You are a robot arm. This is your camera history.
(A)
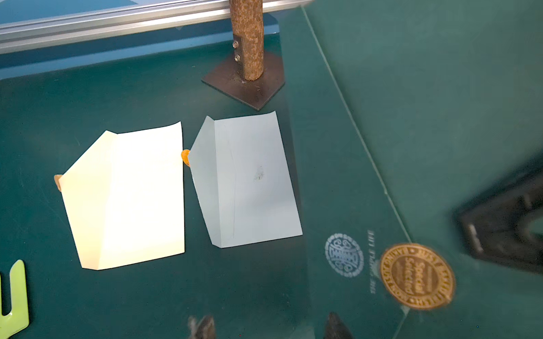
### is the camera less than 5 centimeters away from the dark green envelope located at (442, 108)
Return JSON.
{"value": false}

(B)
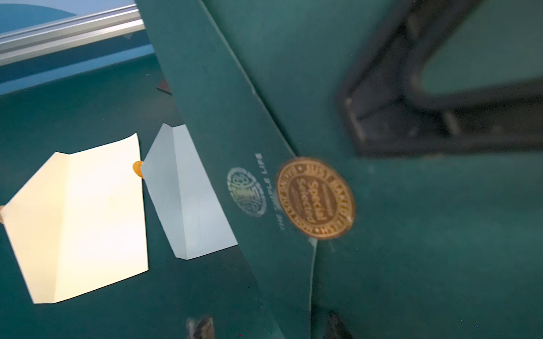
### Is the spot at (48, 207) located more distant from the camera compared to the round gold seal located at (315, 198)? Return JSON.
{"value": true}

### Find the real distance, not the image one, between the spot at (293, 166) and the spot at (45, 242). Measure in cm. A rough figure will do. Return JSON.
{"value_cm": 37}

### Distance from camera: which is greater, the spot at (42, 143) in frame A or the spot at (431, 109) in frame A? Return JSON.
{"value": "spot at (42, 143) in frame A"}

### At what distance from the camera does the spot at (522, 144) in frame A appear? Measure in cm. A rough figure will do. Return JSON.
{"value_cm": 7}

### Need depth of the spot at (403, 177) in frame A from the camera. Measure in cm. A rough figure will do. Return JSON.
{"value_cm": 9}

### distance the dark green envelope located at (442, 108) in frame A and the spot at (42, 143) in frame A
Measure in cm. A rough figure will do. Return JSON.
{"value_cm": 54}

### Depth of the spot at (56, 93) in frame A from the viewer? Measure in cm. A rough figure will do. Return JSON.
{"value_cm": 44}

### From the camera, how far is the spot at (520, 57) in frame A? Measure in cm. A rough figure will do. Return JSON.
{"value_cm": 7}

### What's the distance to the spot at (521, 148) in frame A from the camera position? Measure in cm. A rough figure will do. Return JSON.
{"value_cm": 7}

